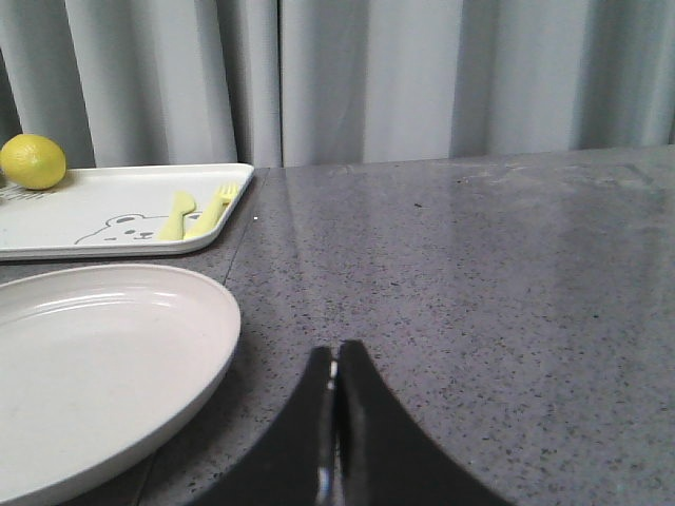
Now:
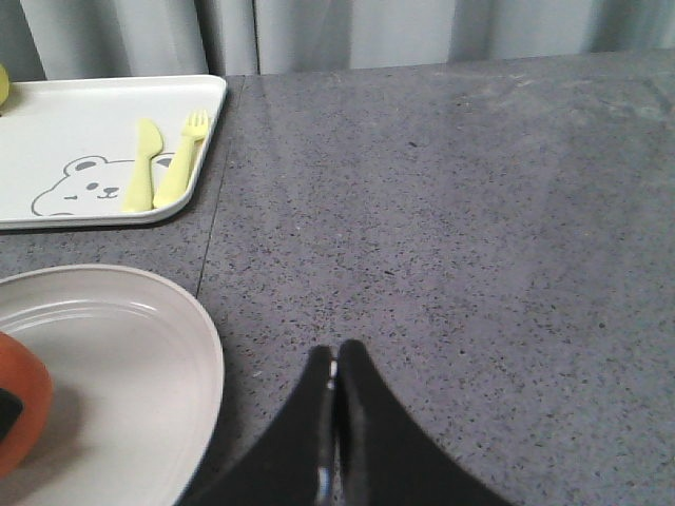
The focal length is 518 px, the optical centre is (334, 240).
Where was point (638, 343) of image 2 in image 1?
[631, 327]
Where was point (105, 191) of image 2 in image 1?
[141, 234]
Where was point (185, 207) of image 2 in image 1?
[211, 243]
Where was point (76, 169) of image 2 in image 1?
[117, 222]
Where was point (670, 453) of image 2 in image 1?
[668, 401]
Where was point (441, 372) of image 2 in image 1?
[443, 347]
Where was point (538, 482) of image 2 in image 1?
[538, 420]
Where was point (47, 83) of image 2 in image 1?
[97, 170]
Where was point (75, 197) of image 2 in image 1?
[114, 238]
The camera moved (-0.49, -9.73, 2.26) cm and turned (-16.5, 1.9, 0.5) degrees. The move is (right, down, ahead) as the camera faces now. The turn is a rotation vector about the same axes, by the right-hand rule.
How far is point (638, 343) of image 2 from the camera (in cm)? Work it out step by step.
In image 1: (631, 327)
Lens distortion: small
Without the rotation = (631, 327) rotated by (16.5, -1.9, -0.5) degrees = (607, 174)
Shift in y = 174 - 343 = -169 px
Pixels from centre = 174 - 240 = -66 px
Depth = (focal length * move down - pixels from centre * move ahead) / shift = (518 * (-9.73) - (-66) * 2.26) / (-169) = (-5040.14 - (-149.16)) / (-169) = -4890.98 / (-169) = 28.9 cm
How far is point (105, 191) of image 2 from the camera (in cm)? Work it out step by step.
In image 1: (141, 234)
Lens distortion: small
Without the rotation = (141, 234) rotated by (16.5, -1.9, -0.5) degrees = (111, 81)
Shift in y = 81 - 191 = -110 px
Pixels from centre = 81 - 240 = -159 px
Depth = (focal length * move down - pixels from centre * move ahead) / shift = (518 * (-9.73) - (-159) * 2.26) / (-110) = (-5040.14 - (-359.34)) / (-110) = -4680.8 / (-110) = 42.6 cm
